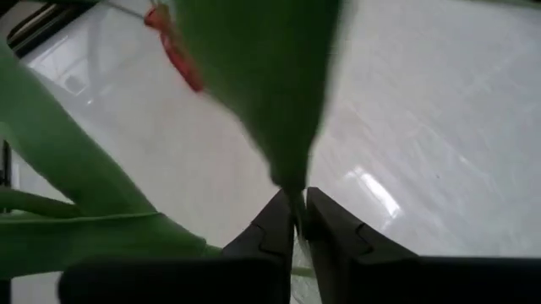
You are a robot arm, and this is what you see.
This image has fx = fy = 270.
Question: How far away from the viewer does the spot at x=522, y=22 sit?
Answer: 29.6cm

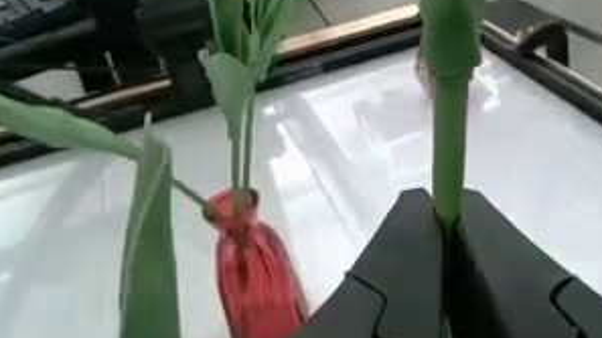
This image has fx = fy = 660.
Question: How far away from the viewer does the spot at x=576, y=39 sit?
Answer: 288.4cm

